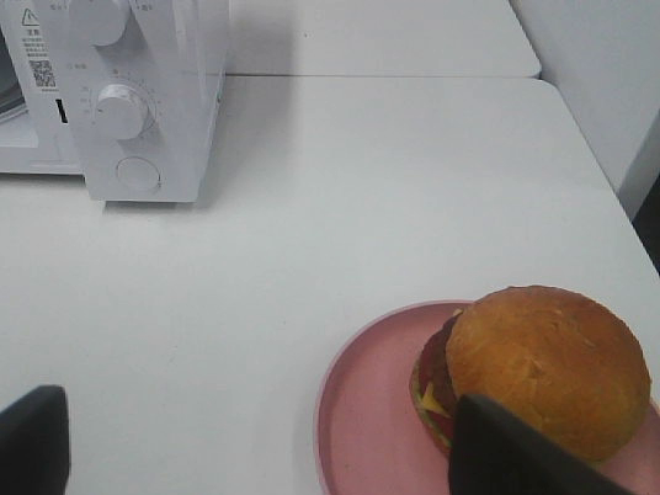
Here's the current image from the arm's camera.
The axial distance from the jaws to the burger at (543,371) is 155 millimetres.
The axial distance from the jaws to the pink plate at (365,457) is 194 millimetres.
Taken left-right from the claw, the pink plate at (365,457) is located 61 millimetres to the right.
To line the gripper up with the burger at (543,371), it needs to move 135 millimetres to the right.
